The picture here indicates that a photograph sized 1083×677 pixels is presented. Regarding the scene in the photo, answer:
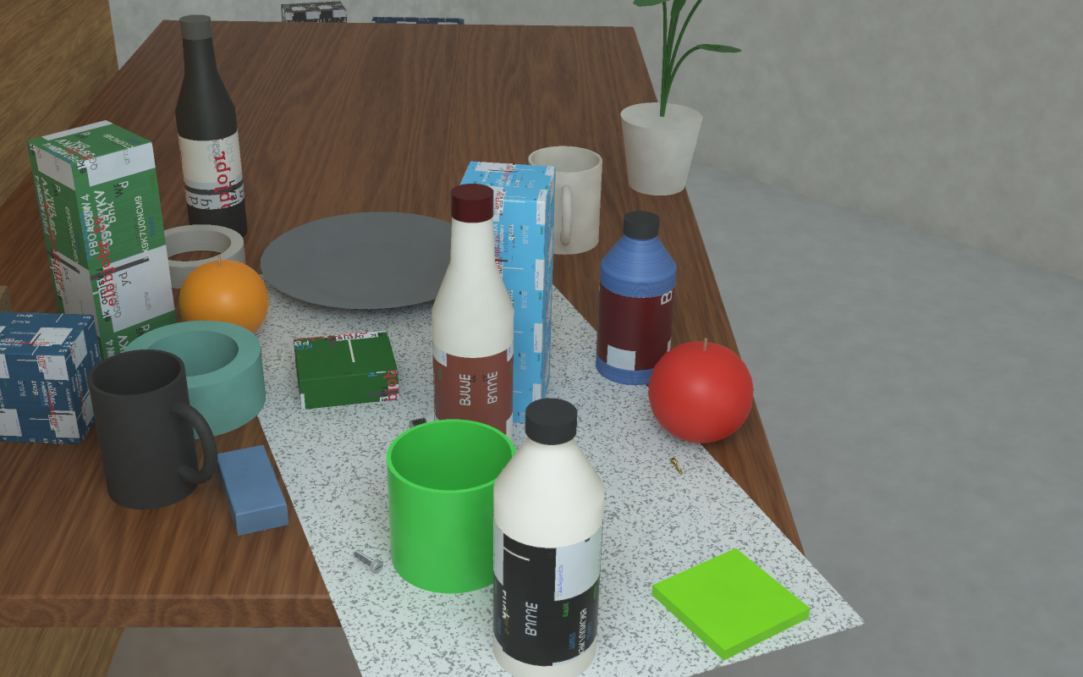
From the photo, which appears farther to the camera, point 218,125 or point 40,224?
point 40,224

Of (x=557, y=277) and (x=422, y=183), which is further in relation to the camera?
(x=422, y=183)

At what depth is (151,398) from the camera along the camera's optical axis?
2.929 ft

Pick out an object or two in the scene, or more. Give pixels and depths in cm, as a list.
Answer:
- box [345, 370]: 105.7 cm

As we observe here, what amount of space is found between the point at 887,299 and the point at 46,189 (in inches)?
102.98

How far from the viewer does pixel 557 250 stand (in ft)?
4.36

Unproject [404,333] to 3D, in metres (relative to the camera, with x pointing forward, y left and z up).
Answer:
(1.174, 0.127, 0.004)

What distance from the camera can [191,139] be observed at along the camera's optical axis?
128.0 centimetres

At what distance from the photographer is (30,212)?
4.578ft

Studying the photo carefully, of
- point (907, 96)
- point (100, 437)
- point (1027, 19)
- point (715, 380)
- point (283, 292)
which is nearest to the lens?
point (100, 437)

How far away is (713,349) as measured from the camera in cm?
100.3

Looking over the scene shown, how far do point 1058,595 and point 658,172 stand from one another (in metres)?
1.35

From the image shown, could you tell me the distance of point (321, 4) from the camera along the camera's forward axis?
2.47m

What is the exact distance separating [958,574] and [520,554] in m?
1.82

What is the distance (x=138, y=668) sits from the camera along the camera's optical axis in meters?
2.10

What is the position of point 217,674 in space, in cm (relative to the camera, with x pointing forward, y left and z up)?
(209.2, 53.5, -55.6)

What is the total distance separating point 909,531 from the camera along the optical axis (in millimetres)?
2469

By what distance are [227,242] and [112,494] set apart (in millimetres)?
421
